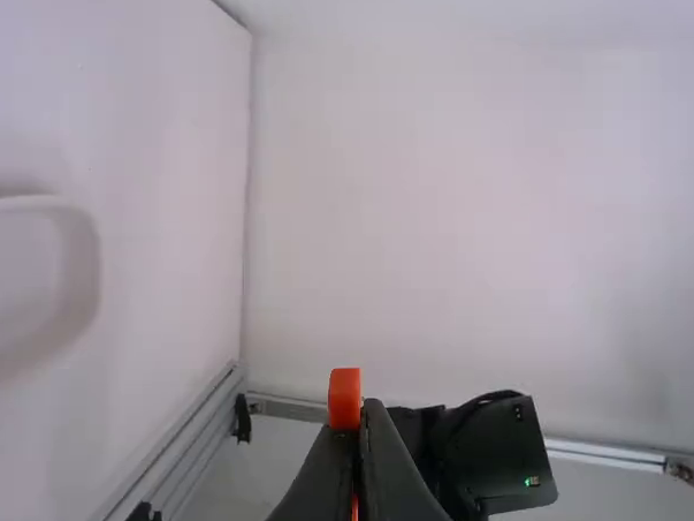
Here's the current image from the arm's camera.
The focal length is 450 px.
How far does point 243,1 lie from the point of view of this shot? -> The camera is 73.5 centimetres from point 243,1.
